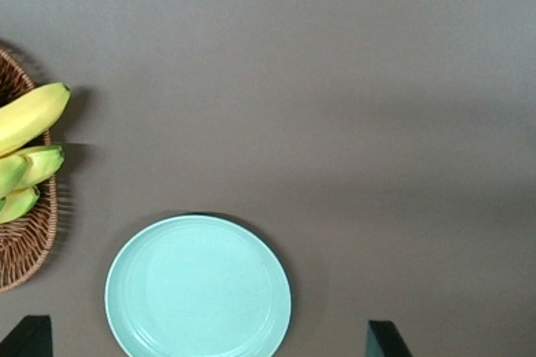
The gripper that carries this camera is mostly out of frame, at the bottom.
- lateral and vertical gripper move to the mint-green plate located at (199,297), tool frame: left: 4.0 cm, then down: 13.8 cm
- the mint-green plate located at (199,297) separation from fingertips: 43.4 cm
